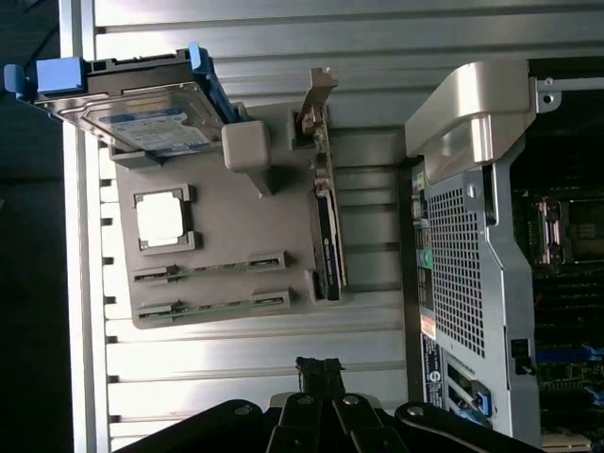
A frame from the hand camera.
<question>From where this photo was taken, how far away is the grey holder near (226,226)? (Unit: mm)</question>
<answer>Close to 368 mm.</answer>
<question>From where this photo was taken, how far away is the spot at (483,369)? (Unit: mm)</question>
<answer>Close to 232 mm.</answer>
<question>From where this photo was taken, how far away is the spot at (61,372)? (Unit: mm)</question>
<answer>Close to 1224 mm.</answer>
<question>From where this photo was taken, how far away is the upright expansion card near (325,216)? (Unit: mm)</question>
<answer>Close to 295 mm.</answer>
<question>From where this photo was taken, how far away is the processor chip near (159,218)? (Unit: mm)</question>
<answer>Close to 356 mm.</answer>
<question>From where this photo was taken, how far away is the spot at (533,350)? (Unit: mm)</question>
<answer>Close to 206 mm.</answer>
